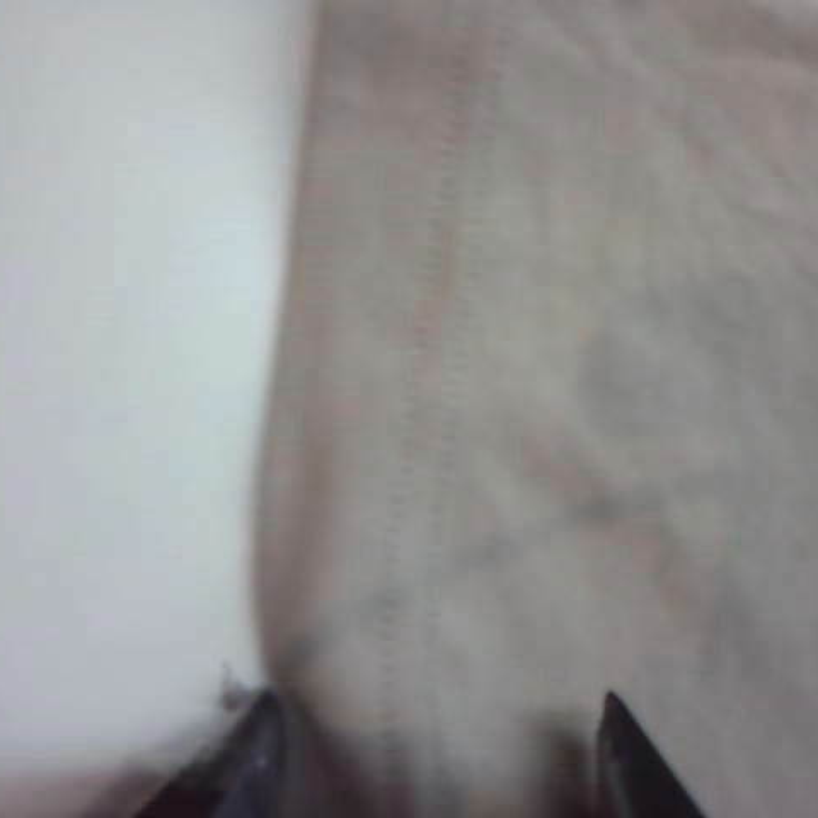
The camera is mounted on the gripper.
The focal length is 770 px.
<question>Report the horizontal and vertical correction that brings the gripper in line with the fabric seen at (656, 404). No need to be exact.</question>
<answer>Right: 32 mm / up: 20 mm</answer>
<question>Project the fingertip-to-fabric seen at (656, 404) vector onto the approach axis: how long is it? No need to be exact.</question>
<answer>44 mm</answer>
